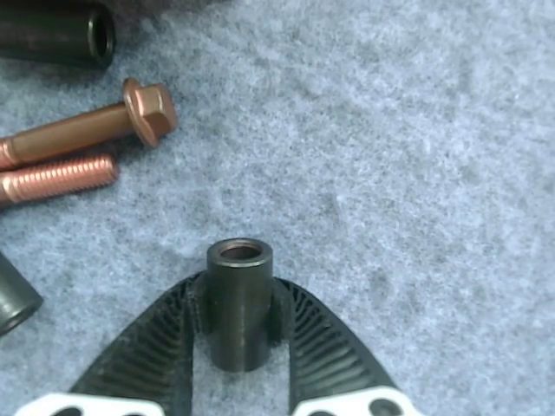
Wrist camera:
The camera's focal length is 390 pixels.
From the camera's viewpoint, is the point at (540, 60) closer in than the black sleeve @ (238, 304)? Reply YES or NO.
NO
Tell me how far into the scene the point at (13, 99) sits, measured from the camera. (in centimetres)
Its depth is about 13.0 centimetres.
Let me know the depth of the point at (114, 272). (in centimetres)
13.1 centimetres from the camera.
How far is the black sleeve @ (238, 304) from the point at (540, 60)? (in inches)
~5.2 inches
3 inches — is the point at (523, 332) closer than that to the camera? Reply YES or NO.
NO
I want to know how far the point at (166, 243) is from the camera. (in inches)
That's 5.2 inches.
